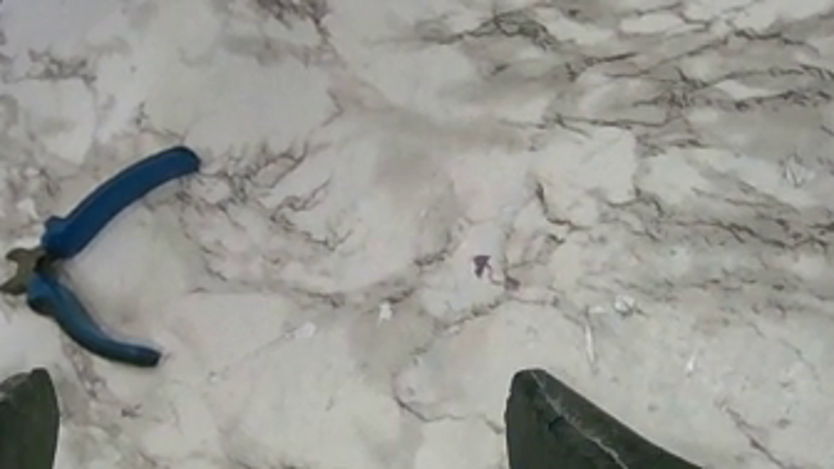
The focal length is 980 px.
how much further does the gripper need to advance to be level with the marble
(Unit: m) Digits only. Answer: 0.216
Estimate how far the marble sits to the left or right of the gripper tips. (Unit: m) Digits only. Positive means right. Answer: 0.127
